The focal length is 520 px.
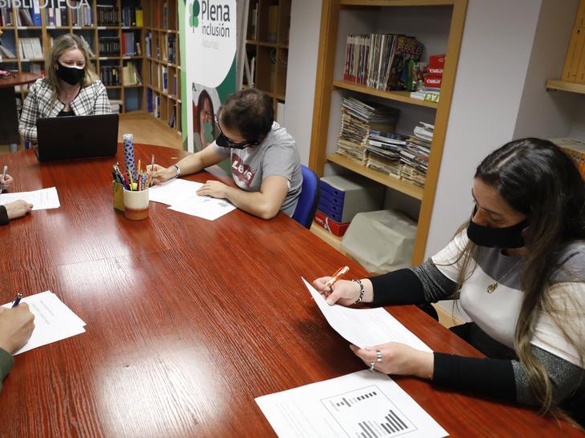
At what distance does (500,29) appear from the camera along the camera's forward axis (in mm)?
2425

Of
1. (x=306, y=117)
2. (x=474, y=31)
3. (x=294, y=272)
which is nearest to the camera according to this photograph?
(x=294, y=272)

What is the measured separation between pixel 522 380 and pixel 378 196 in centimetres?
273

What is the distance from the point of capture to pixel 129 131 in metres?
6.40

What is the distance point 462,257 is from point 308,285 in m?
0.45

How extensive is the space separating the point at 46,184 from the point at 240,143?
0.85 metres

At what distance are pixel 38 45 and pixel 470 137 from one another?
5.65m

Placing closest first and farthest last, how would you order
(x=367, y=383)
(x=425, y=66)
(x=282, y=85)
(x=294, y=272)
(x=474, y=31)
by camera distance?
1. (x=367, y=383)
2. (x=294, y=272)
3. (x=474, y=31)
4. (x=425, y=66)
5. (x=282, y=85)

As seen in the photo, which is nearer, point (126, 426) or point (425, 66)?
point (126, 426)

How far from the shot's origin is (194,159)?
7.83ft

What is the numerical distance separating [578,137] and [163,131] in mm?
4913

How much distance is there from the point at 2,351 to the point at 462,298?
3.74 feet

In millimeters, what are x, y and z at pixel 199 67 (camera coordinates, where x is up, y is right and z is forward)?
(1054, -649, 3533)

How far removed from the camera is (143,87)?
7.20 meters

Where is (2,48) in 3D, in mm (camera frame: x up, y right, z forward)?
(2070, -3501, 5816)

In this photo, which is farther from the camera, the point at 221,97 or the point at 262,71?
the point at 262,71

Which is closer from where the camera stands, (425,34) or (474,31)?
(474,31)

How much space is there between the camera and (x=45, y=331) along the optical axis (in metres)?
1.12

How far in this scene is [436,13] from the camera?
10.3ft

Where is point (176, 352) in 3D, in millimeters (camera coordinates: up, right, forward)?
(-293, -254, 1105)

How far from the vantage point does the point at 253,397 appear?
3.31ft

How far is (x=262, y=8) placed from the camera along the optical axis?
437 centimetres

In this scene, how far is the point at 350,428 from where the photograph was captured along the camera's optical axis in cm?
96
